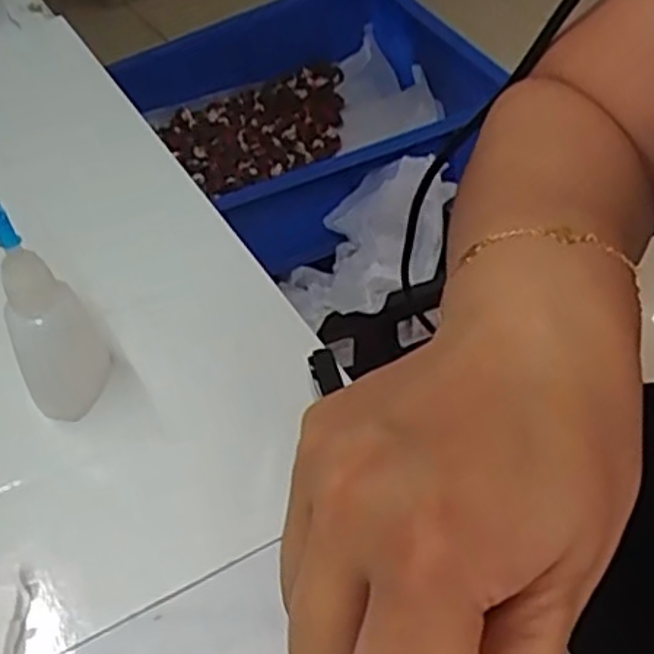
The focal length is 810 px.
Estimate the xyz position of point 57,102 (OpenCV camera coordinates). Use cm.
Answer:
(-16.2, -13.5, 48.9)

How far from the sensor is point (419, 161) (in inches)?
33.73

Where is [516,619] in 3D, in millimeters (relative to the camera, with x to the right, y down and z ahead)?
(39, 60, 166)

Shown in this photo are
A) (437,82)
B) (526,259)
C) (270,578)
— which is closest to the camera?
(526,259)

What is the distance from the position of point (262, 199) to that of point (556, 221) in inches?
24.25

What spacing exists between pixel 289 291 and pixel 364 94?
1.307 ft

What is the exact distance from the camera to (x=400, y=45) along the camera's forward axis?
48.91 inches

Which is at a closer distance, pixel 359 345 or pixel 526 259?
pixel 526 259

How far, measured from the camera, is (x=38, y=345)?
0.281 m

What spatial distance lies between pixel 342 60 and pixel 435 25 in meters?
0.146

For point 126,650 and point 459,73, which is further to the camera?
point 459,73

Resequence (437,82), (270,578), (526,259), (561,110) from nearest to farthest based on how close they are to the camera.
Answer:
(526,259), (270,578), (561,110), (437,82)

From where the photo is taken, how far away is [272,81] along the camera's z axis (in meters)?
1.223

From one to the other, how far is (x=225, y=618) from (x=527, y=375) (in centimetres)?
13.0

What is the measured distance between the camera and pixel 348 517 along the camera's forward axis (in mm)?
165

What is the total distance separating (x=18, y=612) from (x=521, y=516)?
0.560ft

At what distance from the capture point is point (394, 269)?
3.027 ft

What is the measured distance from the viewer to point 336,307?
2.944 ft

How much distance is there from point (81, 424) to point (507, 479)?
0.191 meters

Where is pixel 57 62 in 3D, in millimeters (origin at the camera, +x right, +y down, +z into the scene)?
(-160, -157, 481)

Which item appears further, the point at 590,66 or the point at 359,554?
the point at 590,66

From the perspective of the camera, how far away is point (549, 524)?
16.4 centimetres

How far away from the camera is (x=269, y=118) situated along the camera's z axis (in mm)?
1160
